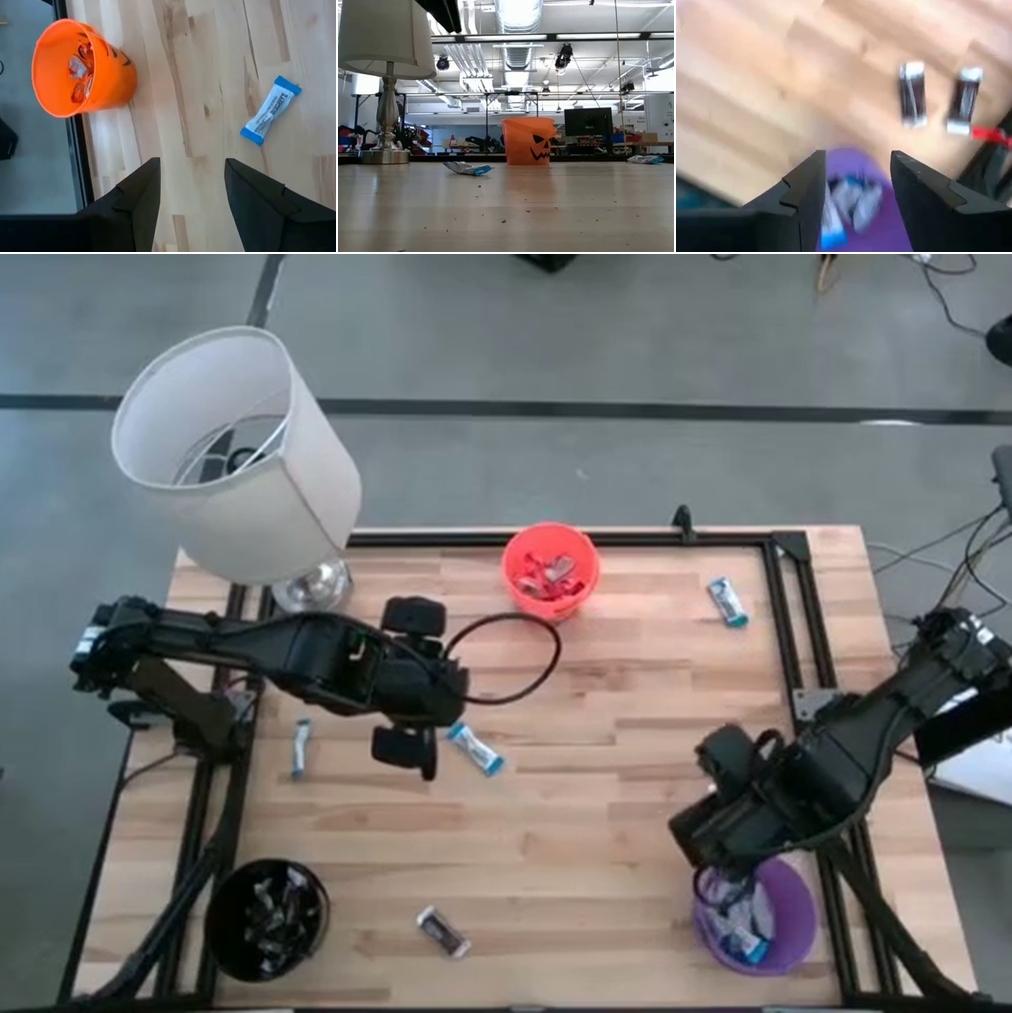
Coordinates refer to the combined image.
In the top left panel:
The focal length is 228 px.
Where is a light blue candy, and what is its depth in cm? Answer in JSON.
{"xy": [270, 110], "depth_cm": 30.2}
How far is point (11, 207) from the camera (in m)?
2.194
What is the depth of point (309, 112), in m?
0.292
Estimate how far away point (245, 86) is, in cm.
32.8
